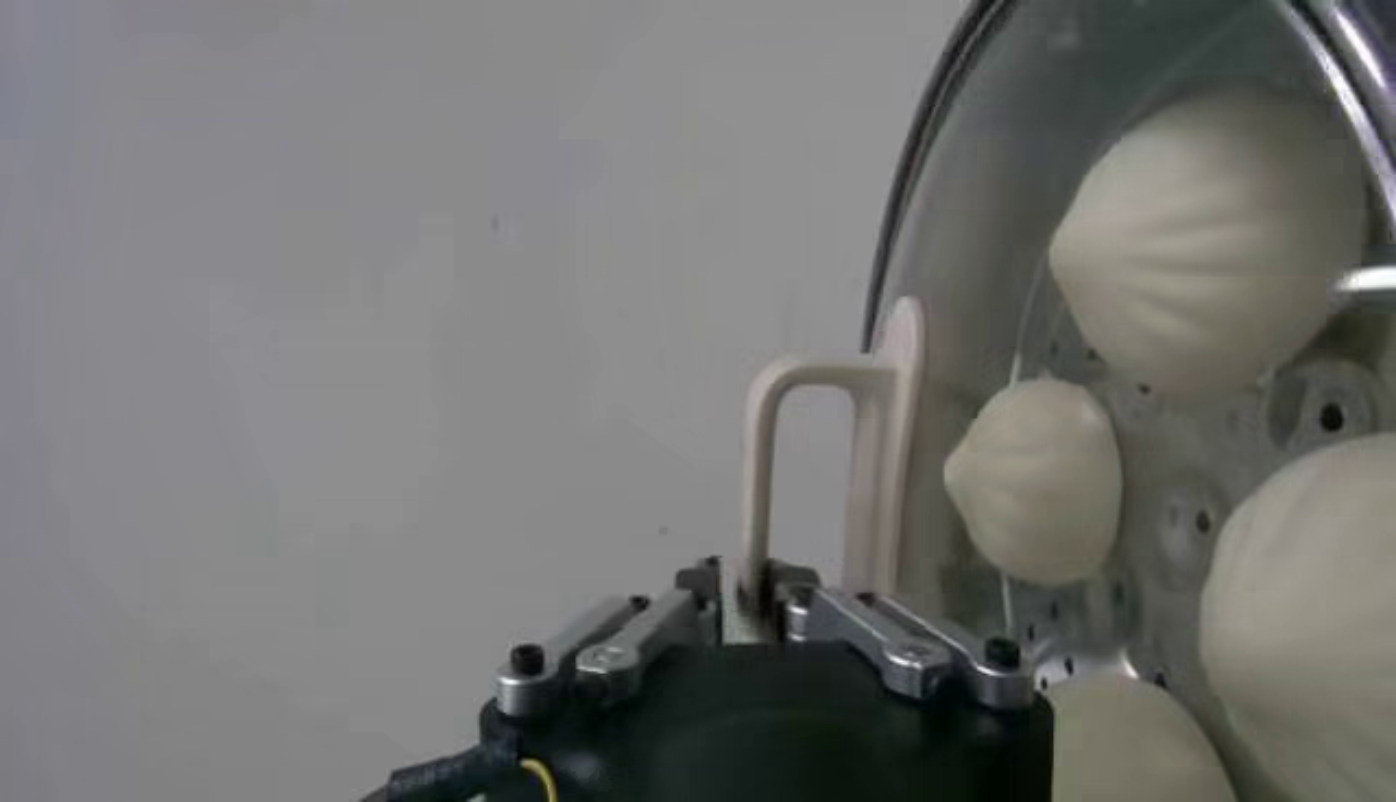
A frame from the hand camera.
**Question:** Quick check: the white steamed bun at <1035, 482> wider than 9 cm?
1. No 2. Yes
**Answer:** 1.

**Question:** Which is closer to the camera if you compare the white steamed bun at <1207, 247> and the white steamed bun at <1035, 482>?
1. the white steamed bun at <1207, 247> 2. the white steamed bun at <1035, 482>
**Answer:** 1.

